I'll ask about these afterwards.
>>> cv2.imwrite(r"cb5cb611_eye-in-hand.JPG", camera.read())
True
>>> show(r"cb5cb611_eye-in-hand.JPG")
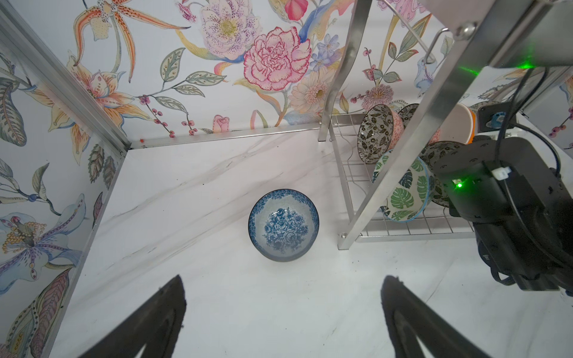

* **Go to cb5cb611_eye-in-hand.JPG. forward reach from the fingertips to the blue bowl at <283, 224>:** 234 millimeters
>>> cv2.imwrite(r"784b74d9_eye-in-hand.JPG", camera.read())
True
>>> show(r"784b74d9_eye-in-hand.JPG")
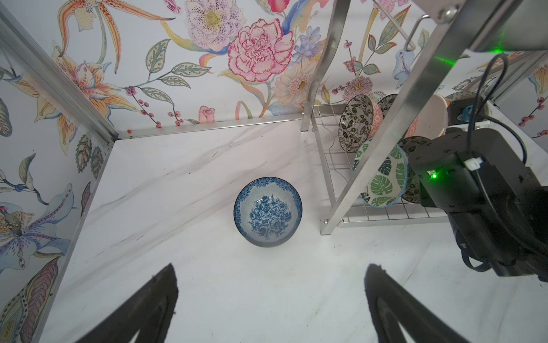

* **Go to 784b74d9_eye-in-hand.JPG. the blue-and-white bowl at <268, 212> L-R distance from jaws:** left 5 millimeters
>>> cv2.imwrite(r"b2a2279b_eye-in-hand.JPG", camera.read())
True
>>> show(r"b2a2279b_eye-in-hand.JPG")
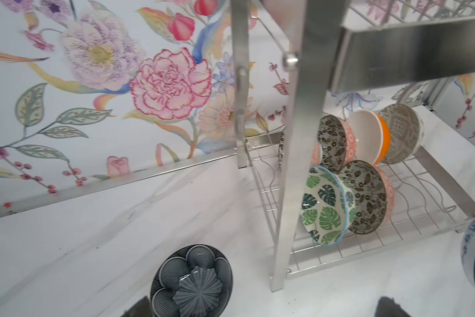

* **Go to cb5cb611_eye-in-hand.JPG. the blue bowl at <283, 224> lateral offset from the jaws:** left 1 millimeter
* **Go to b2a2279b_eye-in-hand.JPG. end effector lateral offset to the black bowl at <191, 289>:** left 115 millimeters
